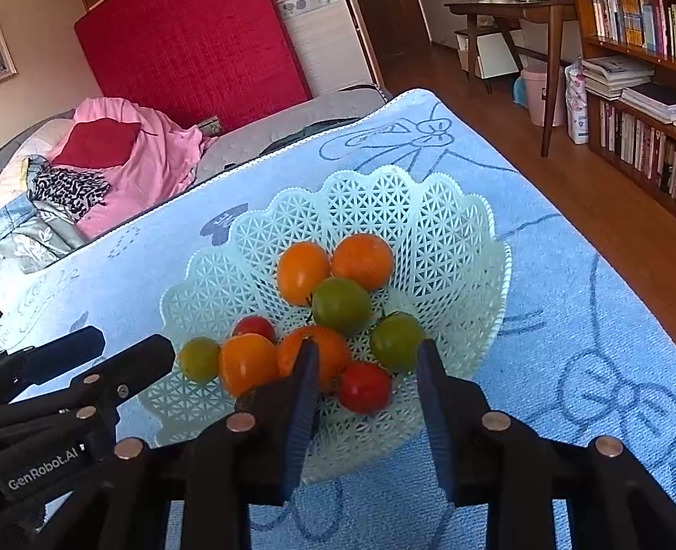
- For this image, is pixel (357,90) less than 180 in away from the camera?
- yes
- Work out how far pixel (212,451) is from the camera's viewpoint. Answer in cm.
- 7.2 cm
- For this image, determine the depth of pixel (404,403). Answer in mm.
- 171 mm
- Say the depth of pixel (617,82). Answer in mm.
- 1055 mm
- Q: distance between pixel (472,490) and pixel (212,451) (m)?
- 0.054 m
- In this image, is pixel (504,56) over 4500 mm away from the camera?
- no
